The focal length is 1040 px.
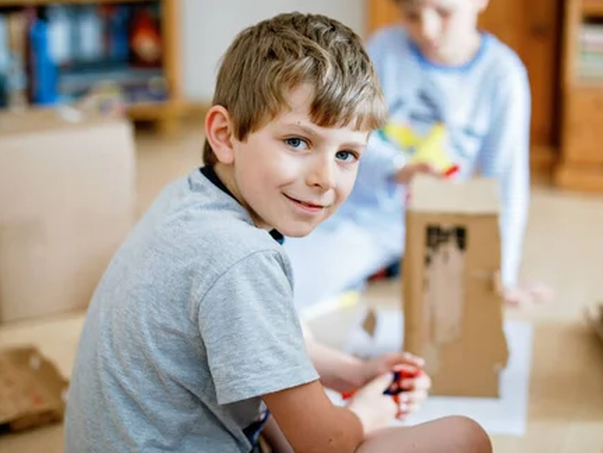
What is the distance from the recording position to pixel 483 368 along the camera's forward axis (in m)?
1.65

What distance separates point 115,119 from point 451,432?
1127mm

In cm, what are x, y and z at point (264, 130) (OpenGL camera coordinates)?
(-4, 10, -106)

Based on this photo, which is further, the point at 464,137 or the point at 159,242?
the point at 464,137

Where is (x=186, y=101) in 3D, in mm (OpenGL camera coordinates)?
(-398, 431, -3592)

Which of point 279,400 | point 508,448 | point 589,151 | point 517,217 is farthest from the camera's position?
point 589,151

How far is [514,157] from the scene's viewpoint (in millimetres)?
2041

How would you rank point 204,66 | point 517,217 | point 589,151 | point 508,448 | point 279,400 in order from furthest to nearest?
point 204,66, point 589,151, point 517,217, point 508,448, point 279,400

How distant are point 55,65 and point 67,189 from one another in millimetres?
1311

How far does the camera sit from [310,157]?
3.54 feet

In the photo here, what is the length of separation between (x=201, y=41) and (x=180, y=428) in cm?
262

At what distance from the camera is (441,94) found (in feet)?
6.71

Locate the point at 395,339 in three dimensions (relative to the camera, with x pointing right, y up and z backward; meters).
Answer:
(0.17, -0.20, -1.88)

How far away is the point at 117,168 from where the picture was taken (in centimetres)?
201

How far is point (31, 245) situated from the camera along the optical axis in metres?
1.94

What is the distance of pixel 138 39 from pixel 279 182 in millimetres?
2397

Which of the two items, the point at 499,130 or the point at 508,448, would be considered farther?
the point at 499,130

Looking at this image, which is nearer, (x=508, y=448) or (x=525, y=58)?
(x=508, y=448)

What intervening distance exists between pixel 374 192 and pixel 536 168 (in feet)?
3.63

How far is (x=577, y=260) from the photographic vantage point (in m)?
2.29

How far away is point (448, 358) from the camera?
1646mm

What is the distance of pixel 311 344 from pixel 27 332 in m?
0.81

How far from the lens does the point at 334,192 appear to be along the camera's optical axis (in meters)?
1.10
